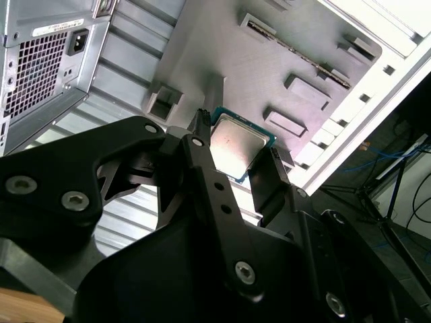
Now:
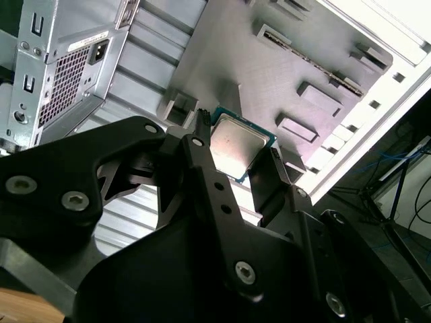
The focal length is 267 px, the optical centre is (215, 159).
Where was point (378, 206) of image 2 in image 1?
[376, 206]
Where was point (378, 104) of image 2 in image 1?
[368, 98]
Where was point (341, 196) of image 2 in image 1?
[337, 195]
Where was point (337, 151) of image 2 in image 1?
[327, 146]
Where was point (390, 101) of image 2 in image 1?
[380, 95]
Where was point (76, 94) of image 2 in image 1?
[55, 86]
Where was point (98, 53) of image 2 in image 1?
[77, 44]
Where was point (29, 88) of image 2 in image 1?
out of view
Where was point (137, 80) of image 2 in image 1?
[121, 73]
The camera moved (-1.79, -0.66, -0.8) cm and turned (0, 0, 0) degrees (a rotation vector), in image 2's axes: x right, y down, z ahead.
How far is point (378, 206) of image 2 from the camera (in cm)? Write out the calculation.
In image 1: (376, 206)
Lens distortion: small
Without the rotation = (376, 206) rotated by (0, 0, 0) degrees = (376, 206)
Disparity in x = 376 - 378 = -2 px, too small to triangulate
Depth by eye ~ 134.2 cm
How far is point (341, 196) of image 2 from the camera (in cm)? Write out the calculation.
In image 1: (337, 195)
Lens distortion: small
Without the rotation = (337, 195) rotated by (0, 0, 0) degrees = (337, 195)
Disparity in x = 337 - 341 = -4 px, too small to triangulate
Depth by eye ~ 142.7 cm
